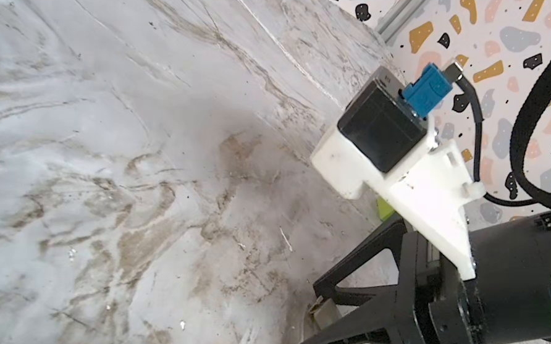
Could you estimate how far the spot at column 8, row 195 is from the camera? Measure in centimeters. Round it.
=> Close to 19 centimeters.
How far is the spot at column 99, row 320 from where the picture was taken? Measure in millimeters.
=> It's 181 millimeters away.
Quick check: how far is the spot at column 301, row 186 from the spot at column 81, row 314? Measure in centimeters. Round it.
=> approx 21 centimeters
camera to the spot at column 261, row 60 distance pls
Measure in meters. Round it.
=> Close to 0.43 meters.
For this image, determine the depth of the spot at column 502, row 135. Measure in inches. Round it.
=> It's about 28 inches away.
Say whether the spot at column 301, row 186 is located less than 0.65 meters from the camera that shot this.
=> yes
